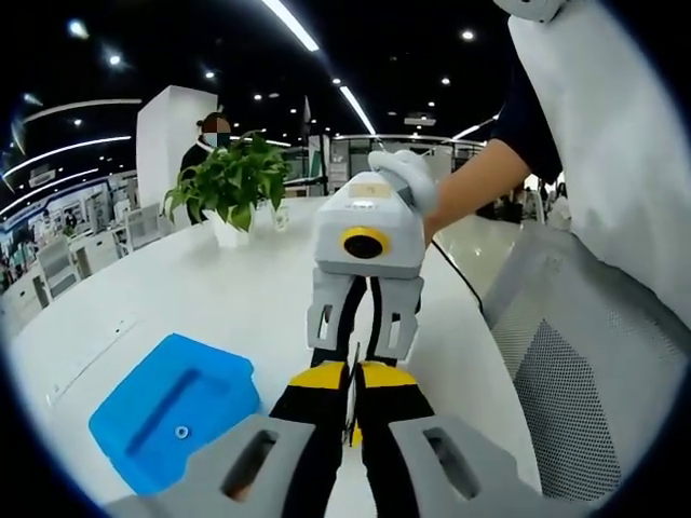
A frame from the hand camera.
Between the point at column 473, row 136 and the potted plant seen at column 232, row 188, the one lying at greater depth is the point at column 473, row 136.
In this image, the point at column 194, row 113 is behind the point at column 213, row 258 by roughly 165.7 centimetres.
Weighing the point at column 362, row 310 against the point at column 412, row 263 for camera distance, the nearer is the point at column 412, row 263.
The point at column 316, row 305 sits 16.6 centimetres from the camera.
